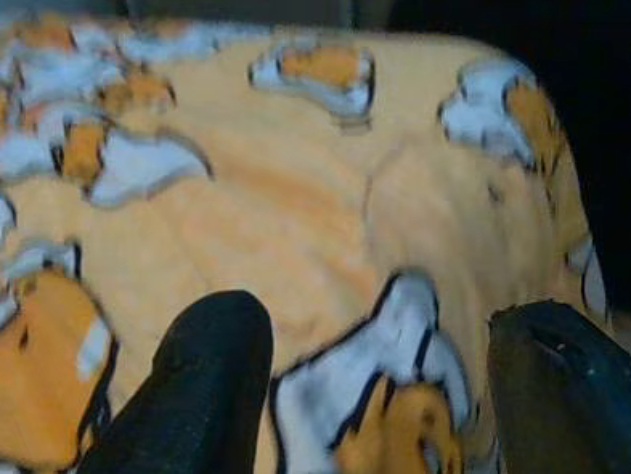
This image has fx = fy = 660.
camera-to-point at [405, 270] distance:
435 mm.
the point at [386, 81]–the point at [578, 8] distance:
451 mm.
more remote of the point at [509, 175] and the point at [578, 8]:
The point at [578, 8].
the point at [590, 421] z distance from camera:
68 mm.
